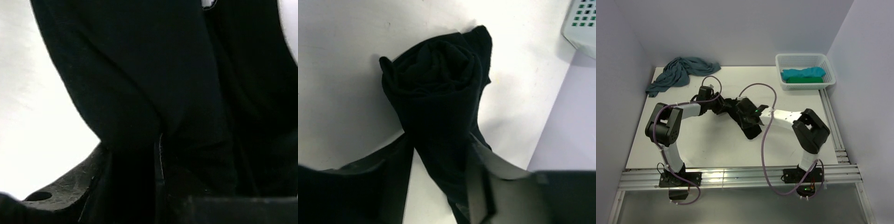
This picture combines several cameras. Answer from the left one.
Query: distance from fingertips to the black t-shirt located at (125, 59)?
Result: 4.9 centimeters
